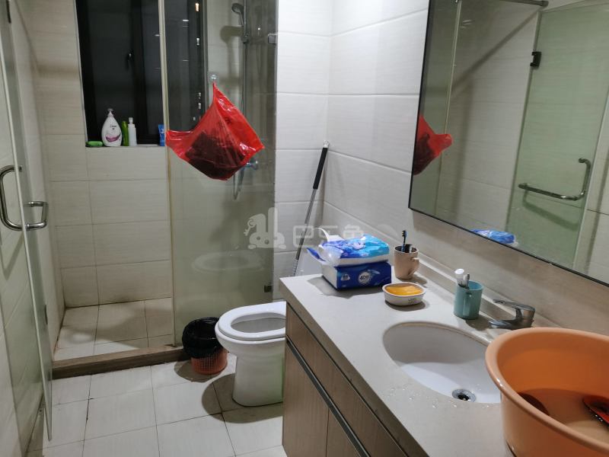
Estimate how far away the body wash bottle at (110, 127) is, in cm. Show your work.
Endpoints: (110, 108), (110, 146)
Physical size ≈ 25.7 cm
Size in pixels = 146 − 108 = 38 px
Focal length ≈ 480 px
Distance from the camera = focal length × physical size / size in pixels = 480 × 25.7 / 38 = 324.6 cm
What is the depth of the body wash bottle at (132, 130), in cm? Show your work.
Endpoints: (131, 117), (132, 146)
Physical size ≈ 19.6 cm
Size in pixels = √((132 − 131)² + (146 − 117)²) = 29 px
Distance from the camera = focal length × physical size / size in pixels = 480 × 19.6 / 29 = 324.4 cm
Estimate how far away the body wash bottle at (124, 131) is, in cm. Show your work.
Endpoints: (124, 120), (124, 146)
Physical size ≈ 17.4 cm
Size in pixels = 146 − 120 = 26 px
Distance from the camera = focal length × physical size / size in pixels = 480 × 17.4 / 26 = 321.2 cm
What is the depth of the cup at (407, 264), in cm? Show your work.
Endpoints: (407, 244), (407, 280)
Physical size ≈ 13.3 cm
Size in pixels = 280 − 244 = 36 px
Distance from the camera = focal length × physical size / size in pixels = 480 × 13.3 / 36 = 177.3 cm
